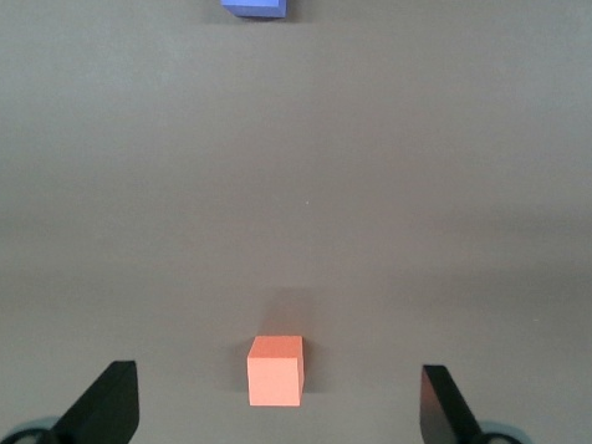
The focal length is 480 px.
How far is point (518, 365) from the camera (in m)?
0.613
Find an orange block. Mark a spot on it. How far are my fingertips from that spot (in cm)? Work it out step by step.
Where the fingertips would meet: pixel (283, 373), depth ≈ 16.4 cm
Orange block: pixel (275, 363), depth ≈ 56.8 cm
Forward = object depth - fingertip depth = 56.8 - 16.4 = 40.4 cm
Right of the fingertips ≈ -3.6 cm
Down from the fingertips ≈ 13.6 cm
Total distance = sqrt(forward^2 + right^2 + down^2) = sqrt(40.4^2 + (-3.6)^2 + 13.6^2) = 42.8 cm
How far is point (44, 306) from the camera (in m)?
0.632
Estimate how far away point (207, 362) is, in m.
0.635
